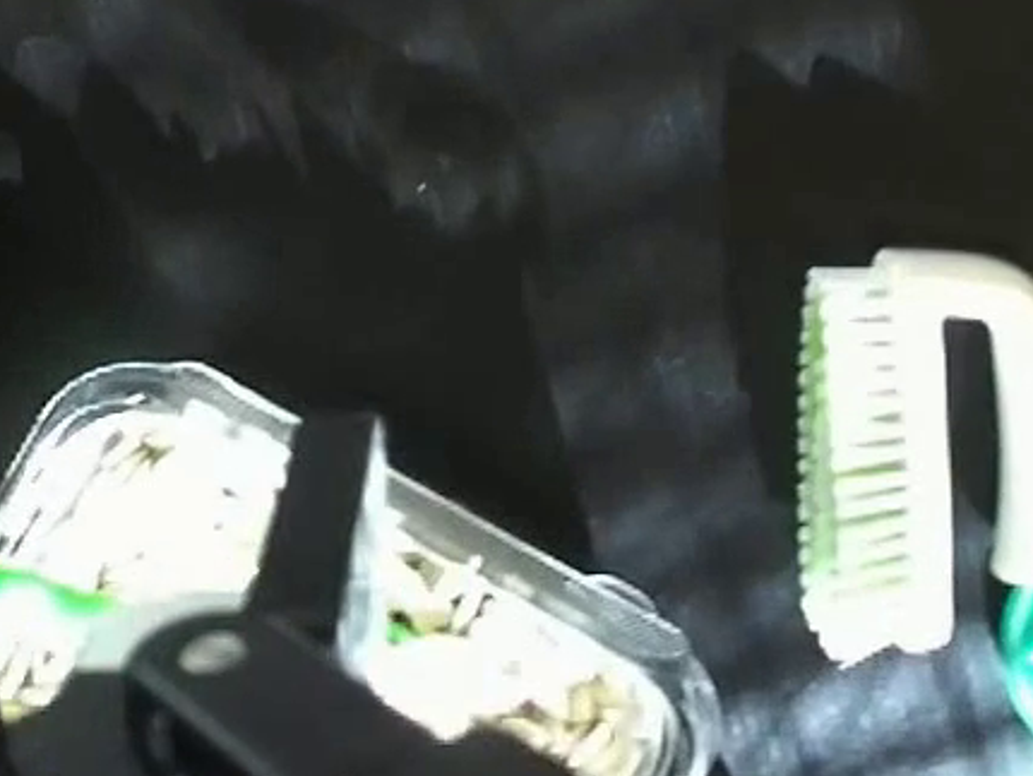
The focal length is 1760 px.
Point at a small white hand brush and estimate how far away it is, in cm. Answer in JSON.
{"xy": [928, 462], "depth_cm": 43.7}
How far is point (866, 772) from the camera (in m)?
0.503
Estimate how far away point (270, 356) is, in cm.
47.5
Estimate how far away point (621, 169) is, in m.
0.455
